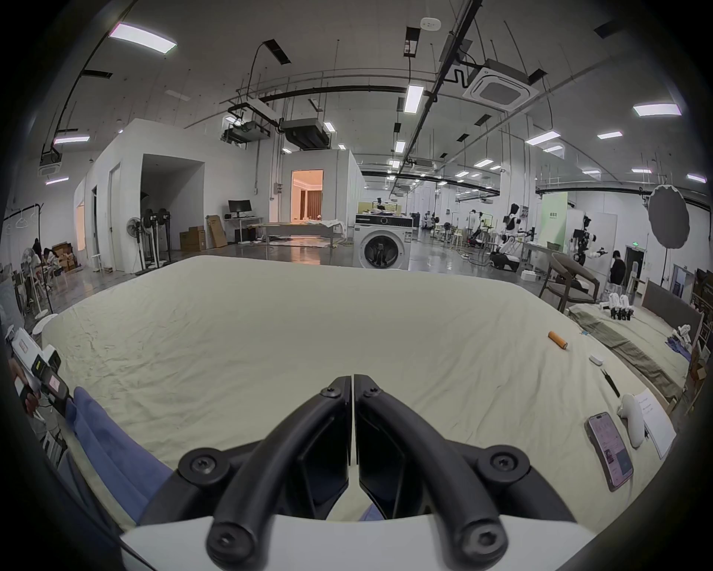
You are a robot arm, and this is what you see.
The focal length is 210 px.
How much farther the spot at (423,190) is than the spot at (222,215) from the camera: 2250 mm.
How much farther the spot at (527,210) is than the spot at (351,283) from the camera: 4307 mm.
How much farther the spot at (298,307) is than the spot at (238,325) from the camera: 119 mm.
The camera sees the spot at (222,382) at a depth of 288 mm.
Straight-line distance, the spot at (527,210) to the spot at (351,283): 7481 mm.
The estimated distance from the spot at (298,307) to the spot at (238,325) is 178 mm.
